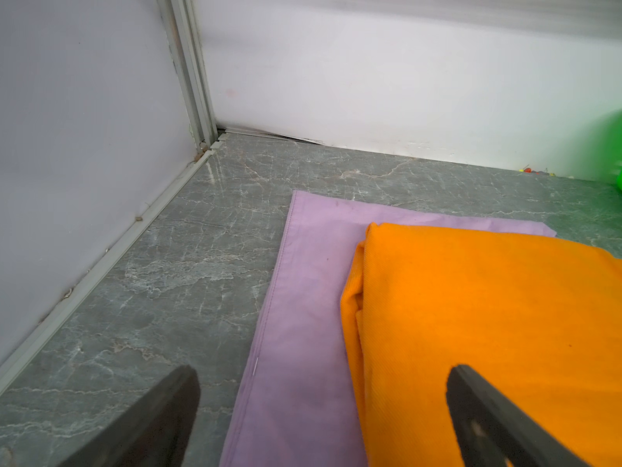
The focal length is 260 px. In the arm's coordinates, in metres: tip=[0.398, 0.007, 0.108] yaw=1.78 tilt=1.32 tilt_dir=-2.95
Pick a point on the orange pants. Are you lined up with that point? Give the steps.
Orange pants: at (508, 316)
Where the gripper would land if lowered vertically: (308, 444)
Offset right in the picture: about 0.130 m
Offset up in the picture: about 0.055 m
Picture right, in the arm's axes = (cos(yaw), sin(yaw)) = (cos(1.78), sin(1.78)) = (-0.208, 0.978)
Picture up, in the arm's axes = (-sin(yaw), cos(yaw)) = (-0.978, -0.208)
Move = offset right * picture right + offset up * picture up = 0.130 * (-0.208, 0.978) + 0.055 * (-0.978, -0.208) = (-0.081, 0.116) m
New position = tip + move = (0.398, 0.007) + (-0.081, 0.116) = (0.317, 0.123) m
Length of the move = sqrt((-0.081)^2 + 0.116^2) = 0.141 m
Lined up (within 0.02 m)? 0.141 >= 0.02, so no
